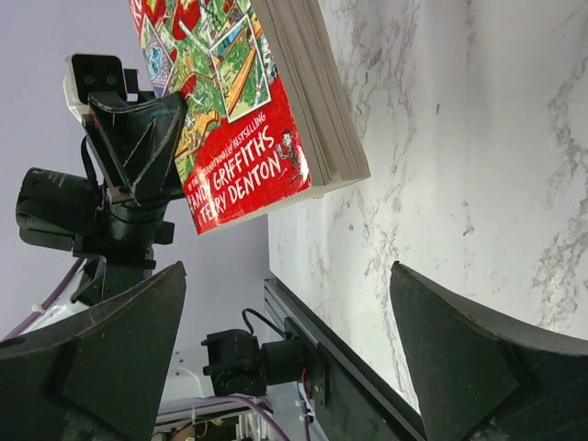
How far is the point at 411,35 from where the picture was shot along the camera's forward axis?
271mm

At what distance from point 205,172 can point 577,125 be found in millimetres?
189

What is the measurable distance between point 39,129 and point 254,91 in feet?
2.39

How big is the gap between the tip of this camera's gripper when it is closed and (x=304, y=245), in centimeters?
40.5

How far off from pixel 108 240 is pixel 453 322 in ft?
1.08

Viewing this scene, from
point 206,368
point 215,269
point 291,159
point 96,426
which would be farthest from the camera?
point 215,269

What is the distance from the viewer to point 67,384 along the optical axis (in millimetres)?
71

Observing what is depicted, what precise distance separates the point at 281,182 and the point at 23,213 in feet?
0.88

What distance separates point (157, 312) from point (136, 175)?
6.70 inches

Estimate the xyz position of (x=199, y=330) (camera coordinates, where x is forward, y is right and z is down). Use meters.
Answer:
(0.829, -0.214, 0.252)

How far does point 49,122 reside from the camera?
0.70 meters

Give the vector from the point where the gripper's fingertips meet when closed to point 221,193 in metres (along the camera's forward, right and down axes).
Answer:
(0.055, -0.038, -0.037)

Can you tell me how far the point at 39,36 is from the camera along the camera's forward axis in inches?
26.96

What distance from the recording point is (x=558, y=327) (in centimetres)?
17.3

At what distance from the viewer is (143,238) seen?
0.35 meters

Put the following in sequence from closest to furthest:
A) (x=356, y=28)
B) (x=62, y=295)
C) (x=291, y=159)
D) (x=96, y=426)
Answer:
1. (x=96, y=426)
2. (x=291, y=159)
3. (x=356, y=28)
4. (x=62, y=295)

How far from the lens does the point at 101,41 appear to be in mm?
716

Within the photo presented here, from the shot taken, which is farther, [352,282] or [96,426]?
[352,282]

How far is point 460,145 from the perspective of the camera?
0.23 m

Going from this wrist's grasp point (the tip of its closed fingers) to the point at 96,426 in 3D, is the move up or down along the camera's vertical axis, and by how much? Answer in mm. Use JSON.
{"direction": "down", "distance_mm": 26}

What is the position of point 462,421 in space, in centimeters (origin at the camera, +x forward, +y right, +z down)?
(8.7, 4.2, 4.9)

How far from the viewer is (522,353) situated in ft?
0.21

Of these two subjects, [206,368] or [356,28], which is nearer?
[356,28]

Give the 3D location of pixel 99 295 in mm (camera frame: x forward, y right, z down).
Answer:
(351, -189, 73)

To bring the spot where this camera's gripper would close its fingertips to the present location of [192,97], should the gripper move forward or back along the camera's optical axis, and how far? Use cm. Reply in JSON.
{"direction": "forward", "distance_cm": 6.0}

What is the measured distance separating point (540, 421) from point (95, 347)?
91mm

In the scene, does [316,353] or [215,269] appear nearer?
[316,353]
